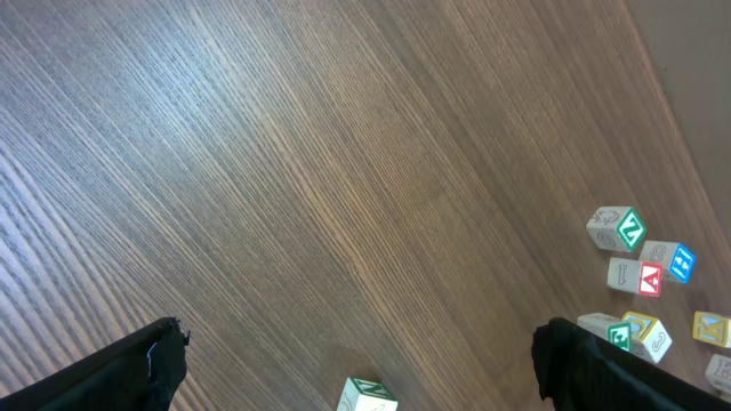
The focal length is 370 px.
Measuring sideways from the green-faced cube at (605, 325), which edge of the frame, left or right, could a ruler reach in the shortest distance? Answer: Right.
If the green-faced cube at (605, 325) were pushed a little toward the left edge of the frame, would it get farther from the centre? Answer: No.
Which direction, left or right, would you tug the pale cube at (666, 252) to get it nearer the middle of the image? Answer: Left.
